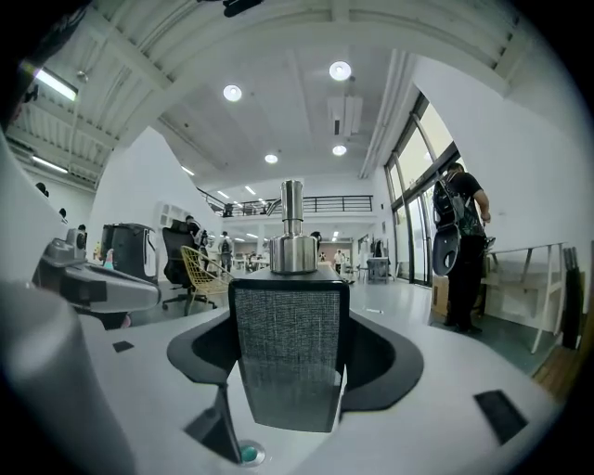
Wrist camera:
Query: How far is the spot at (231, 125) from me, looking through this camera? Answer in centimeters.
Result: Looks like 412.6 cm.
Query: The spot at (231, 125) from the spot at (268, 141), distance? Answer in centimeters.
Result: That's roughly 157.5 cm.
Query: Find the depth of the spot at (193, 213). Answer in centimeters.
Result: 362.9 cm, roughly.
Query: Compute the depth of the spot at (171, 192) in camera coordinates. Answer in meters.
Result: The camera is 2.867 m from the spot at (171, 192).
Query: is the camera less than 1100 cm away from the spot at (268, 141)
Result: Yep.
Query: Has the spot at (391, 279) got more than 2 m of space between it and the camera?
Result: Yep.
